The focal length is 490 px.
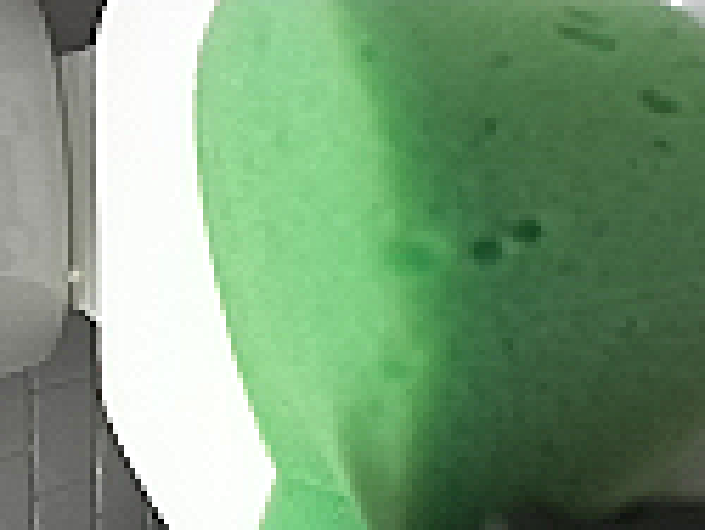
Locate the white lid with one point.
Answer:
[155,284]

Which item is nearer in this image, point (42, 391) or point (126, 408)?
point (126, 408)

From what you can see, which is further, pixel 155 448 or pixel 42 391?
pixel 42 391

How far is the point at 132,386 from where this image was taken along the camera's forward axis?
0.335 m

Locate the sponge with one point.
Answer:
(504,267)

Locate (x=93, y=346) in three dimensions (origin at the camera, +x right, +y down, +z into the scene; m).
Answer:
(-0.352, 0.112, 0.681)

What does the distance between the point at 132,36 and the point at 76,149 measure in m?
0.156

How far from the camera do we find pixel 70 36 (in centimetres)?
53.8

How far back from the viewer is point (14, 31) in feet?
1.219

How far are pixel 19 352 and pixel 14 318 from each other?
41 mm

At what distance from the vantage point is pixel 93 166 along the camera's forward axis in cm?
39.3

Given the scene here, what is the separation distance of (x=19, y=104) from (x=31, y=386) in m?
0.408

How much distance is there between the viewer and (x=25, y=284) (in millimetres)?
402

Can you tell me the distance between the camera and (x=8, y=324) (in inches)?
16.06

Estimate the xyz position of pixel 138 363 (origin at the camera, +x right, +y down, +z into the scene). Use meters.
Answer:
(-0.143, 0.066, 0.335)

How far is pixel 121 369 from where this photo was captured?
1.125ft

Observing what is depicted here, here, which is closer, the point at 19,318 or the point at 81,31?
the point at 19,318

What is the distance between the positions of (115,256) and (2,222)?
0.115 metres

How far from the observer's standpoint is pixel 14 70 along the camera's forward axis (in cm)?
36.9
